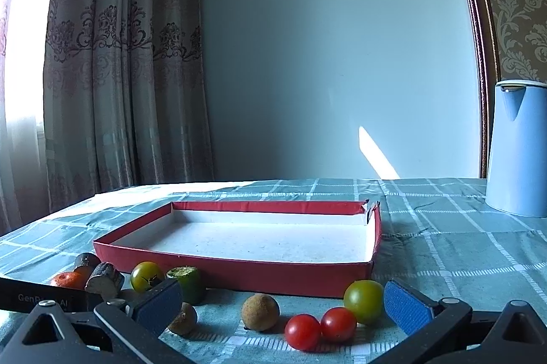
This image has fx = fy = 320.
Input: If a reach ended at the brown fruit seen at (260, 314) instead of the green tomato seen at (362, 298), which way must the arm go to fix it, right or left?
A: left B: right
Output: B: right
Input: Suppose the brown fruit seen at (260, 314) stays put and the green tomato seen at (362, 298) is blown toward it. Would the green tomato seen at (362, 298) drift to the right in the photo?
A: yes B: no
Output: B: no
